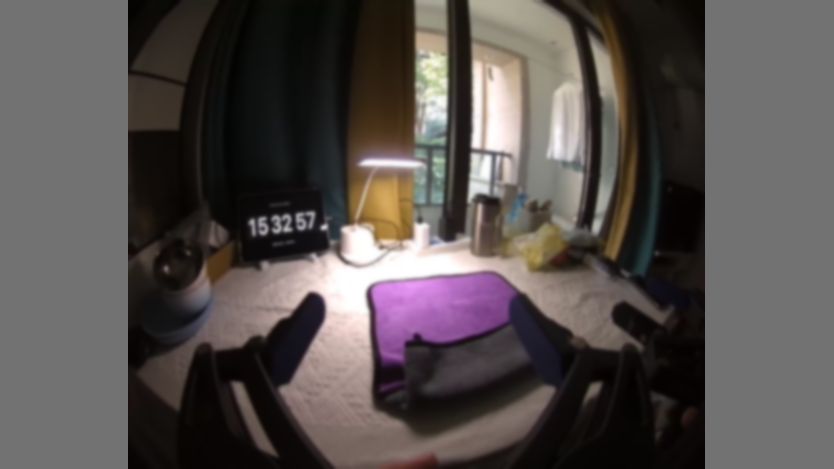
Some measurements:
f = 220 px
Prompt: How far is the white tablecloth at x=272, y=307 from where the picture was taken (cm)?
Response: 32.7 cm

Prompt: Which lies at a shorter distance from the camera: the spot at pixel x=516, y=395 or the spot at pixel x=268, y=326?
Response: the spot at pixel x=516, y=395

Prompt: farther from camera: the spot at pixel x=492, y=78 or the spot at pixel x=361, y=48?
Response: the spot at pixel x=492, y=78

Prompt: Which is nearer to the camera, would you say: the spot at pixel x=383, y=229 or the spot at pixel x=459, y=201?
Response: the spot at pixel x=383, y=229

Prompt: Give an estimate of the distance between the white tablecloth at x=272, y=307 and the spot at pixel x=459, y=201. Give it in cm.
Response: 66.1 cm

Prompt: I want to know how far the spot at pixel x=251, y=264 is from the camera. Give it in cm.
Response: 46.4 cm

